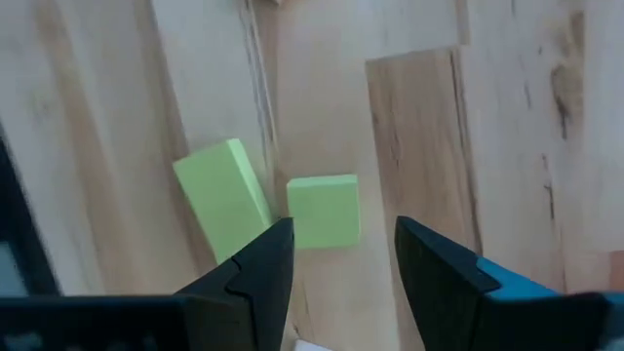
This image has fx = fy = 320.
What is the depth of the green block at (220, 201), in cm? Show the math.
Real size: about 3.3 cm
Opposite edges: (195, 213), (259, 184)
Apparent size = sqrt((259 - 195)^2 + (213 - 184)^2) = 70 px
Depth = focal length * real size / apparent size = 320 * 3.3 / 70 = 15.1 cm
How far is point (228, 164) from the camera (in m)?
0.139
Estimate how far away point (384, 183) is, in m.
0.146
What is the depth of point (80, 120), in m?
0.152
